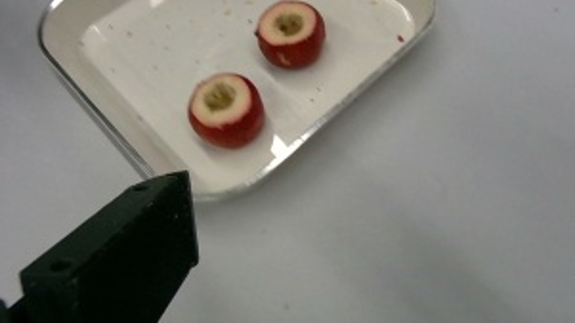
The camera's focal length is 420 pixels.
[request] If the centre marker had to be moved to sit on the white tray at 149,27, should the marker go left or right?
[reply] Left.
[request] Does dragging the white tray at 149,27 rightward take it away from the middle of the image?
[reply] No.
